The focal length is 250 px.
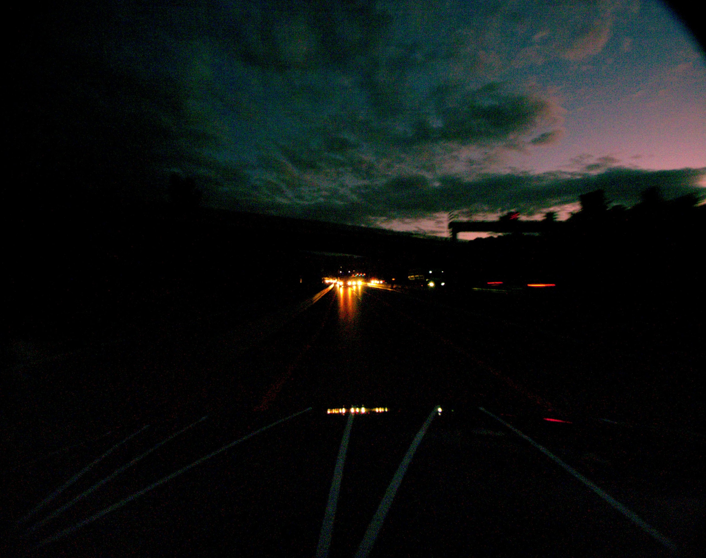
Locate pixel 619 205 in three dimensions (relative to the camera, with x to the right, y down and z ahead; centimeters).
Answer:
(4905, -1415, 4586)

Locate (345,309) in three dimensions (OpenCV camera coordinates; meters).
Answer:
(-0.50, 1.50, 13.48)

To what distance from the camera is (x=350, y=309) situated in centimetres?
1347

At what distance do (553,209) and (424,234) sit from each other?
1639cm

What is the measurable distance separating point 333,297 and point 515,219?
18438mm

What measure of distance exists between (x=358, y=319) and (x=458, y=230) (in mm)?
17562

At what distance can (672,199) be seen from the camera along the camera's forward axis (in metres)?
29.5

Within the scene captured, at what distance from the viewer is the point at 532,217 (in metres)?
23.6

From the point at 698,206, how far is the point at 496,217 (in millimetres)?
26476

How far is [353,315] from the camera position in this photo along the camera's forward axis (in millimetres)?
11251

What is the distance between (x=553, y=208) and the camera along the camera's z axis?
2326 centimetres

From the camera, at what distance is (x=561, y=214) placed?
23541 mm

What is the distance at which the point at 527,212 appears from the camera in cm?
2293

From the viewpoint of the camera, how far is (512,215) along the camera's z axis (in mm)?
23286

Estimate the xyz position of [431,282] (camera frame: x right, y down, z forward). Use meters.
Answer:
(13.57, 0.20, 43.82)

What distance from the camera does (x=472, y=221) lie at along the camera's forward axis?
23502mm
